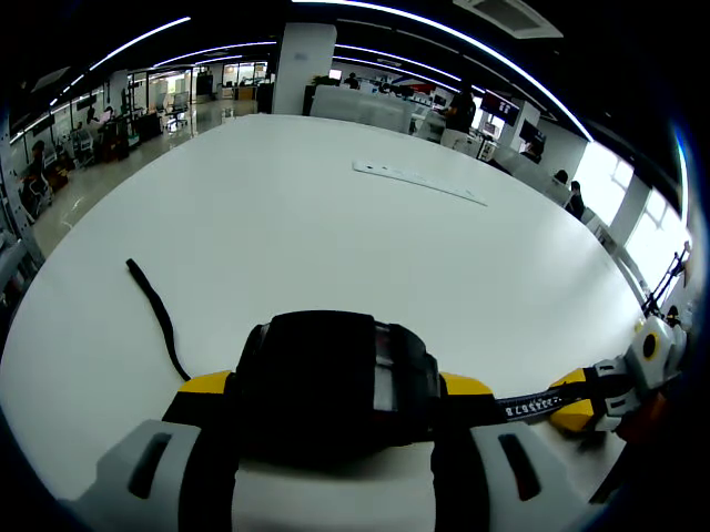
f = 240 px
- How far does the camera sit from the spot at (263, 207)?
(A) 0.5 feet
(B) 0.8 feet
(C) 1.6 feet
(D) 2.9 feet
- B
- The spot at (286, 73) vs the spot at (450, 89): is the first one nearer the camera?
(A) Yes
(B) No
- A
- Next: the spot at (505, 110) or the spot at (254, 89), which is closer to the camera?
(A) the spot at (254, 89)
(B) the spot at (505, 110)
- B
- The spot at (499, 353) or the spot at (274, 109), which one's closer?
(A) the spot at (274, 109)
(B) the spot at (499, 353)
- B
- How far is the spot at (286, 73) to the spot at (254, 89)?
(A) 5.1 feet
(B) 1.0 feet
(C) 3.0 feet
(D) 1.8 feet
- C
